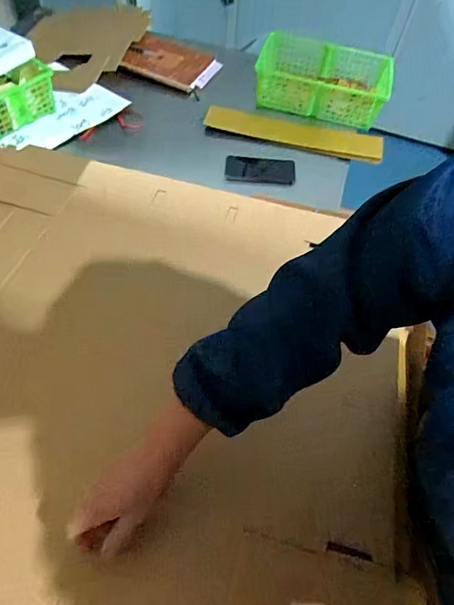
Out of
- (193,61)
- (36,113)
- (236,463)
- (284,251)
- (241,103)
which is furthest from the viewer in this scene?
(241,103)

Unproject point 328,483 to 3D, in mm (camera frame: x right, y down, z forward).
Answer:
(122, 218, 491)

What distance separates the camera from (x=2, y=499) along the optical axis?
47.8 cm

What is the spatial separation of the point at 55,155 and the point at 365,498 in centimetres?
78.7

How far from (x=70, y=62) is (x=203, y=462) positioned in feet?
3.467

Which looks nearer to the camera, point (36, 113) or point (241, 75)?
point (36, 113)

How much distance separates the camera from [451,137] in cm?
196.0

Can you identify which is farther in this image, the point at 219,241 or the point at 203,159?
the point at 203,159

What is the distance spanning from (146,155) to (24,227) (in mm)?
405

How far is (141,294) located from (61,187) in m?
0.284

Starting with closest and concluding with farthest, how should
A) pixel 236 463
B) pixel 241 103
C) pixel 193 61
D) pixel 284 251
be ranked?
pixel 236 463 < pixel 284 251 < pixel 193 61 < pixel 241 103

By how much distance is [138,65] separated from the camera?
1.104 meters

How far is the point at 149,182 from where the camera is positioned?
78.6 centimetres

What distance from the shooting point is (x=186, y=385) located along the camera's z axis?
42.1cm

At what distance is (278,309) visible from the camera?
39.4 cm

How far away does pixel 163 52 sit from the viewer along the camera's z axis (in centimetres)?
112.2

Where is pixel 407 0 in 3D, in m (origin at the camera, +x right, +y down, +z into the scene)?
(0.779, -1.302, 1.763)

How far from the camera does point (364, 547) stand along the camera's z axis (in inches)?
18.19

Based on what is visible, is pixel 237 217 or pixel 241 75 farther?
pixel 241 75

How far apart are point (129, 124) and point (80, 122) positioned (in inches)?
4.56

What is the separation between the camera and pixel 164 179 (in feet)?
2.596

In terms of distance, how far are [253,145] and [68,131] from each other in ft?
1.488

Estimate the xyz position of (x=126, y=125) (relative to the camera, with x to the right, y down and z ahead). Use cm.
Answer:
(-24.4, -43.2, 99.9)
